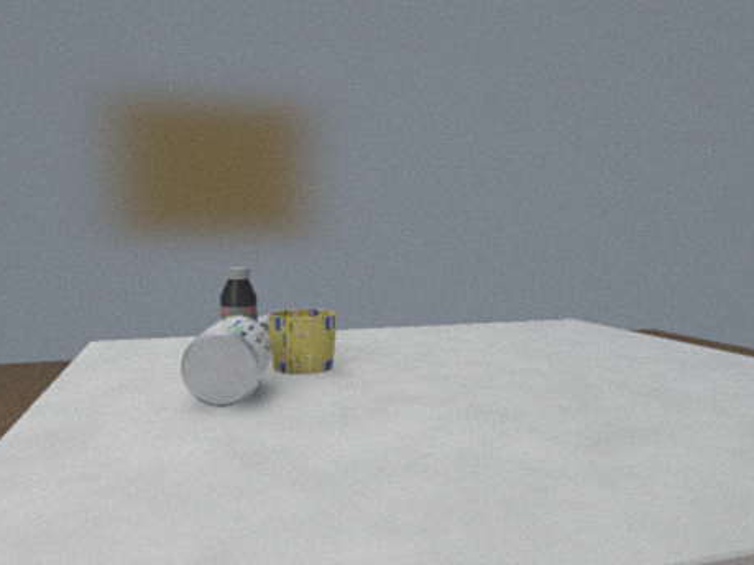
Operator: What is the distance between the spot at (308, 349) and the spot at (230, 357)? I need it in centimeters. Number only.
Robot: 15
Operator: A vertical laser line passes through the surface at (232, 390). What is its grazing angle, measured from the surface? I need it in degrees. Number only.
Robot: 1
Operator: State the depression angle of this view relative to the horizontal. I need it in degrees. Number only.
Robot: 4
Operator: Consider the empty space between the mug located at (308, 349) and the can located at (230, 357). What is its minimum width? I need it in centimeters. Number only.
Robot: 3
